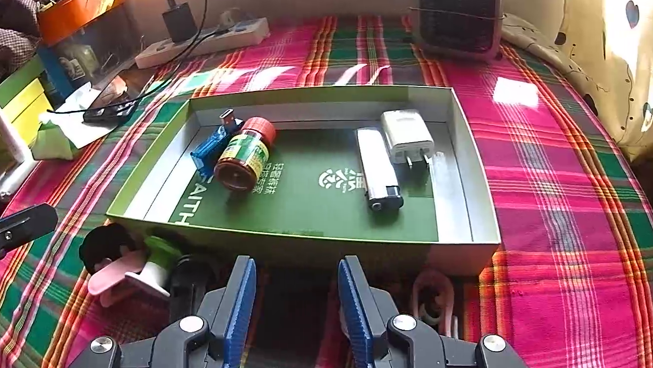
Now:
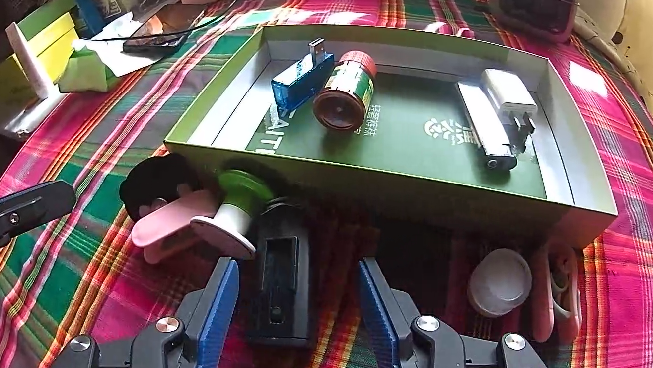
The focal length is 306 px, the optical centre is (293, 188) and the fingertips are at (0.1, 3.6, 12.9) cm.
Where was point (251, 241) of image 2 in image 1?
[166, 290]
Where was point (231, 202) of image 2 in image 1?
[152, 260]
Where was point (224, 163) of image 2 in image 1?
[148, 230]
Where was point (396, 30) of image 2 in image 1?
[305, 86]
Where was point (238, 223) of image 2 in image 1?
[156, 276]
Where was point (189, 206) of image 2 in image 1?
[127, 263]
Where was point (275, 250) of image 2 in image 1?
[179, 296]
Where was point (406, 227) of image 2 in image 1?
[290, 273]
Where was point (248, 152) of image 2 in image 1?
[164, 223]
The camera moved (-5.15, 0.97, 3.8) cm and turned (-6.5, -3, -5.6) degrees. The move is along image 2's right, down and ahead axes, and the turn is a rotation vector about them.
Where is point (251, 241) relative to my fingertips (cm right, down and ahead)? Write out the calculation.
Same point in image 1: (166, 290)
Lens distortion: too large to triangulate
Depth ≈ 13.4 cm
Right of the camera = (x - centre x) × depth / focal length = (251 - 293) × 13.4 / 306 = -1.8 cm
Down from the camera = (y - centre y) × depth / focal length = (241 - 188) × 13.4 / 306 = 2.3 cm
From the fingertips = (right, down, depth) - fingertips = (-1.8, 2.3, 13.4) - (0.1, 3.6, 12.9) = (-1.9, -1.3, 0.5) cm
Between the fingers? maybe
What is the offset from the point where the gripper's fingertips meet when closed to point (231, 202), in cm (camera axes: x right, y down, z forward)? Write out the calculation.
Same point in image 1: (152, 260)
Lens distortion: too large to triangulate
Depth ≈ 13.8 cm
Right of the camera = (x - centre x) × depth / focal length = (231 - 293) × 13.8 / 306 = -2.8 cm
Down from the camera = (y - centre y) × depth / focal length = (202 - 188) × 13.8 / 306 = 0.6 cm
From the fingertips = (right, down, depth) - fingertips = (-2.8, 0.6, 13.8) - (0.1, 3.6, 12.9) = (-2.9, -3.0, 0.9) cm
Between the fingers? no
